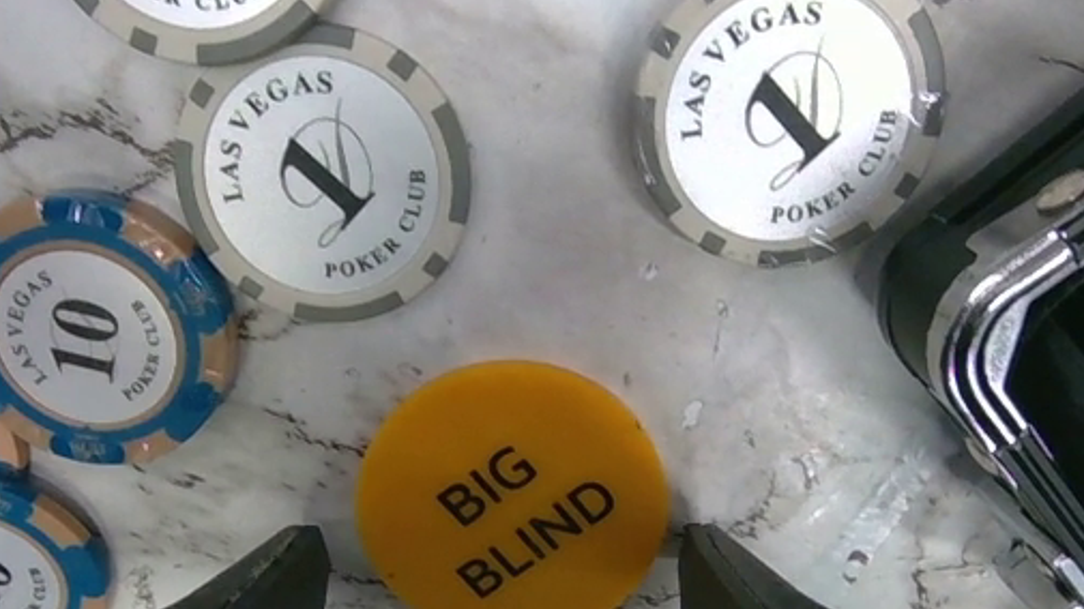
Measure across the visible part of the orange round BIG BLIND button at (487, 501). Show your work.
Actual size ~ 4.9 cm
Opposite edges: (357, 501), (668, 501)
Size in pixels = 668 - 357 = 311 px
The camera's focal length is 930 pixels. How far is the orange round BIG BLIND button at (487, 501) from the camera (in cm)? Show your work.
Depth = focal length * actual size / size in pixels = 930 * 4.9 / 311 = 14.7 cm
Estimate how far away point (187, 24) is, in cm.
11.6
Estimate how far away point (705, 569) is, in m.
0.13
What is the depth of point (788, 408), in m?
0.14
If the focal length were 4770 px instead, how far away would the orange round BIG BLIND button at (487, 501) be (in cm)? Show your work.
Depth = focal length * actual size / size in pixels = 4770 * 4.9 / 311 = 75.2 cm
